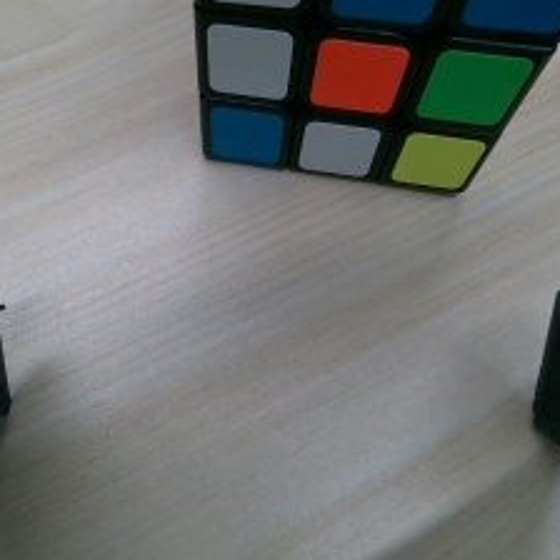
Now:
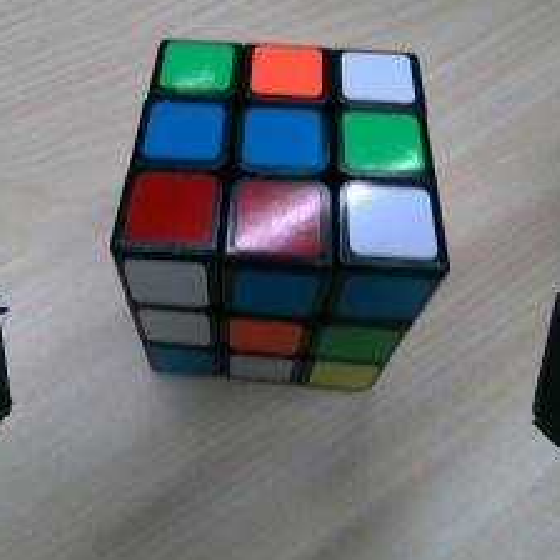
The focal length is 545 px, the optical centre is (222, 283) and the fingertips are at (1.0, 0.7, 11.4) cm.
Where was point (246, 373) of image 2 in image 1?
[316, 164]
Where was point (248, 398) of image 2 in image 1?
[314, 196]
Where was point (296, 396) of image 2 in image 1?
[372, 196]
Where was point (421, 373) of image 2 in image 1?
[522, 185]
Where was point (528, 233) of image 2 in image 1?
out of view
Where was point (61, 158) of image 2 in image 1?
out of view
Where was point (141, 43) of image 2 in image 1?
out of view
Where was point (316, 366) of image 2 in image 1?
[407, 141]
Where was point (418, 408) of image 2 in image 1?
[517, 220]
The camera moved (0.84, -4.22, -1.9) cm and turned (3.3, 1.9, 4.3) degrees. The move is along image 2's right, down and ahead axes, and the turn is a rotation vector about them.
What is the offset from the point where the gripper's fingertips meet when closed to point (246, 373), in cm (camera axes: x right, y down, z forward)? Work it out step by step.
In image 1: (316, 164)
Lens distortion: small
Without the rotation = (316, 164) rotated by (-3.3, -1.9, -4.3) degrees = (289, 191)
Shift in y = 191 − 373 = -182 px
Pixels from centre = 191 − 283 = -92 px
Depth = (focal length × move down − pixels from centre × move ahead) ÷ shift = (545 × (-4.22) − (-92) × (-1.9)) ÷ (-182) = (-2299.9 − 174.8) ÷ (-182) = -2474.7 ÷ (-182) = 13.6 cm
Right of the camera = (x − centre x) × depth ÷ focal length = (246 − 222) × 13.6 ÷ 545 = 0.6 cm
Down from the camera = (y − centre y) × depth ÷ focal length = (373 − 283) × 13.6 ÷ 545 = 2.2 cm
Offset = (right, down, depth) − fingertips = (0.6, 2.2, 13.6) − (1.0, 0.7, 11.4) = (-0.4, 1.5, 2.2) cm
Between the fingers? no
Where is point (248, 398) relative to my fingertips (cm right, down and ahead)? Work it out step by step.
In image 1: (314, 196)
Lens distortion: small
Without the rotation = (314, 196) rotated by (-3.3, -1.9, -4.3) degrees = (289, 222)
Shift in y = 222 − 398 = -176 px
Pixels from centre = 222 − 283 = -61 px
Depth = (focal length × move down − pixels from centre × move ahead) ÷ shift = (545 × (-4.22) − (-61) × (-1.9)) ÷ (-176) = (-2299.9 − 115.9) ÷ (-176) = -2415.8 ÷ (-176) = 13.7 cm
Right of the camera = (x − centre x) × depth ÷ focal length = (248 − 222) × 13.7 ÷ 545 = 0.7 cm
Down from the camera = (y − centre y) × depth ÷ focal length = (398 − 283) × 13.7 ÷ 545 = 2.9 cm
Offset = (right, down, depth) − fingertips = (0.7, 2.9, 13.7) − (1.0, 0.7, 11.4) = (-0.3, 2.2, 2.3) cm
Between the fingers? no
